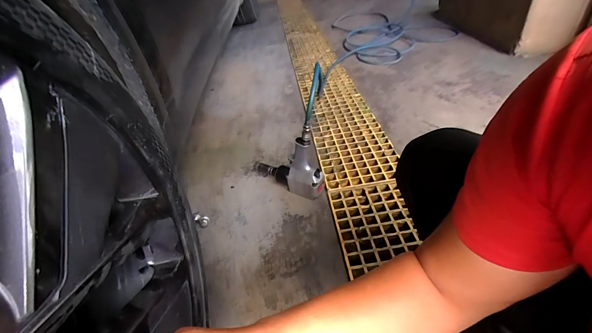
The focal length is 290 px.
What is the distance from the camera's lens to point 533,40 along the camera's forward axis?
1.478m

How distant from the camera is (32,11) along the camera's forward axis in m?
0.253

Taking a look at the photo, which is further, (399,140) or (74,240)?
(399,140)

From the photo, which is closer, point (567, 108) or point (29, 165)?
point (567, 108)

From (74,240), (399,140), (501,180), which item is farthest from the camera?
(399,140)

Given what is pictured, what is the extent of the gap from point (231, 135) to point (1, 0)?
1.066 meters

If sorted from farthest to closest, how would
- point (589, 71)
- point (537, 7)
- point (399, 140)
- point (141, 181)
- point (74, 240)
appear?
1. point (537, 7)
2. point (399, 140)
3. point (141, 181)
4. point (74, 240)
5. point (589, 71)

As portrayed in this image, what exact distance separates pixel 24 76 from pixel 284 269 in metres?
0.634

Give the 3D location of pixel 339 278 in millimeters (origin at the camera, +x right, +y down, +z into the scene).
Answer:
(104, 272, 705)

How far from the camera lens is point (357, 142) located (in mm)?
1143

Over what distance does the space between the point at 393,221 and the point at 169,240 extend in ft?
1.950

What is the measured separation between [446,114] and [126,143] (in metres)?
1.217

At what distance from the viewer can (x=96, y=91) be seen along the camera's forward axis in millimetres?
321

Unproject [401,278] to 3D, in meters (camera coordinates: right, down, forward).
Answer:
(0.119, 0.127, 0.329)

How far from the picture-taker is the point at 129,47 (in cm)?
45.1

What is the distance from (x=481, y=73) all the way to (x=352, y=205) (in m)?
1.091

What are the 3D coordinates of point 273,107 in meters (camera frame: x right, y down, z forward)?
(-0.115, -0.295, 1.453)

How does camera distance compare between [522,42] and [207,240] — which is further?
[522,42]

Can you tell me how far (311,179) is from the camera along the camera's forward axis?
2.907 feet

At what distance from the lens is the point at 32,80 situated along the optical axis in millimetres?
250

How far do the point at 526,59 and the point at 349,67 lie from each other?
35.69 inches

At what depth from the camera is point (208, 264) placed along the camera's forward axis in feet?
2.545

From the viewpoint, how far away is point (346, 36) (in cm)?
229.7
